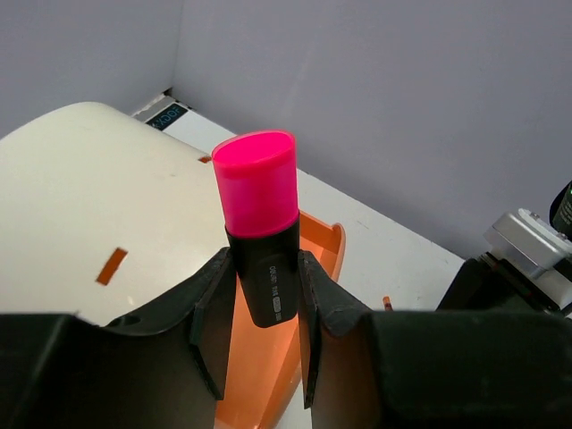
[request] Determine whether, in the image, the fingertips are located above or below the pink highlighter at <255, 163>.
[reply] below
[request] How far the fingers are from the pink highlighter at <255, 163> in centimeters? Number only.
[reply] 5.1
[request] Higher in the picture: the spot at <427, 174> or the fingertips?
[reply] the spot at <427, 174>
